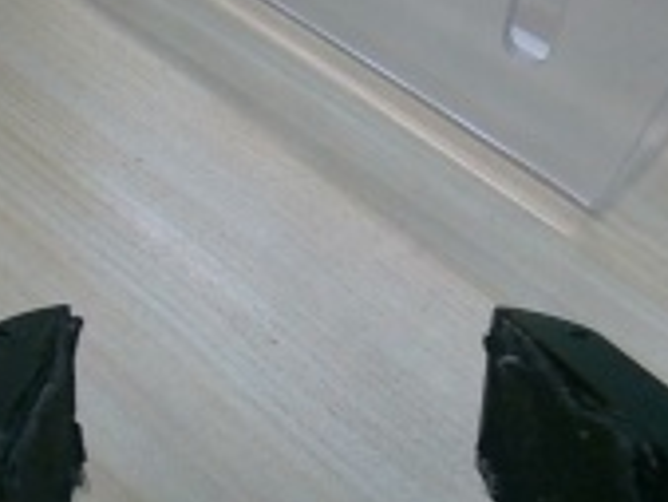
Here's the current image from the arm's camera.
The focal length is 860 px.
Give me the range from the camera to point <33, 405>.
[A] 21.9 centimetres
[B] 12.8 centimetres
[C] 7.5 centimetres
C
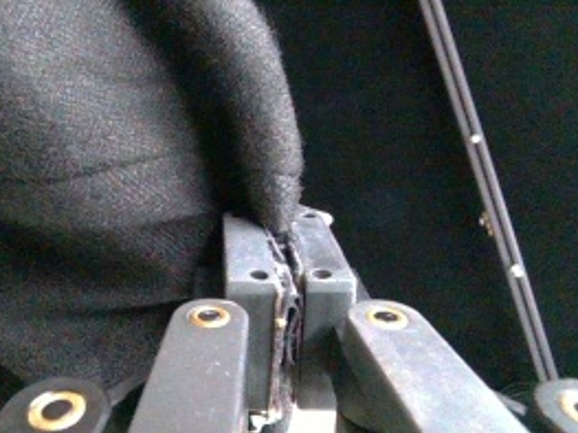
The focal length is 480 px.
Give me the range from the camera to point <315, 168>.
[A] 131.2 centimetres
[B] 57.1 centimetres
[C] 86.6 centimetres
A
